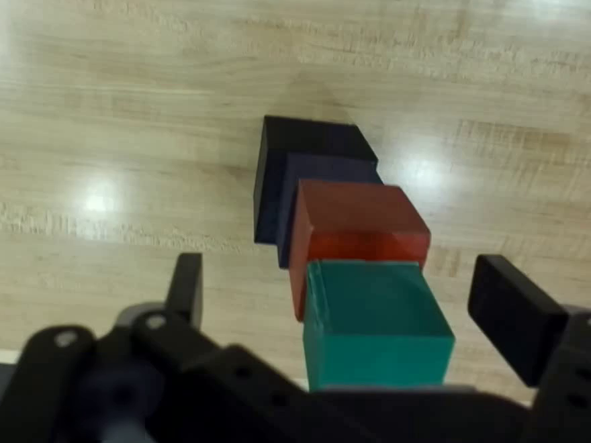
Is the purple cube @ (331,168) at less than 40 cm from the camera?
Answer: yes
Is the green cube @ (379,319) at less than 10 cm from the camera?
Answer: no
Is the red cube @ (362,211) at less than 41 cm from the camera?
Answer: yes
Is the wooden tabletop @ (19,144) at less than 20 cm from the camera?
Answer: no
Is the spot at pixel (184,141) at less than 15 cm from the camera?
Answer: no
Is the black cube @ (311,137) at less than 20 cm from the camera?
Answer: no
